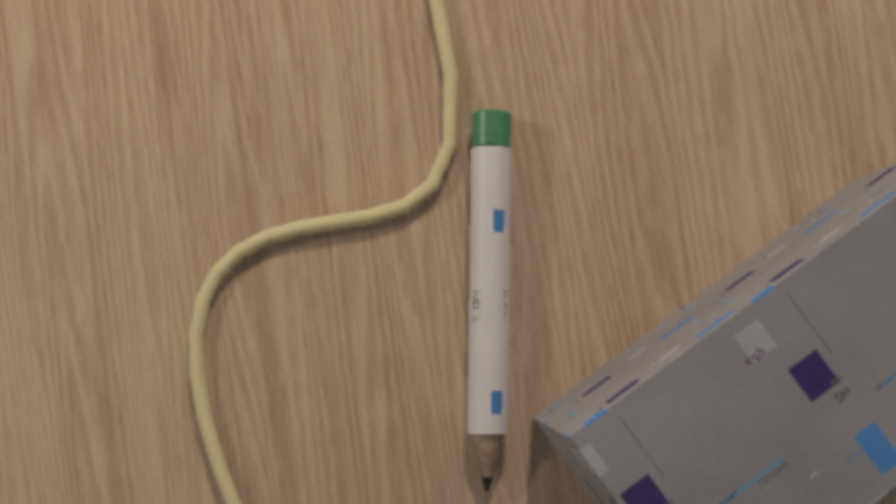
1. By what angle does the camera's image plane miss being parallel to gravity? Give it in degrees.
86
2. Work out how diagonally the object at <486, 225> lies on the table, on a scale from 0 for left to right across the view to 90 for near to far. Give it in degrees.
89
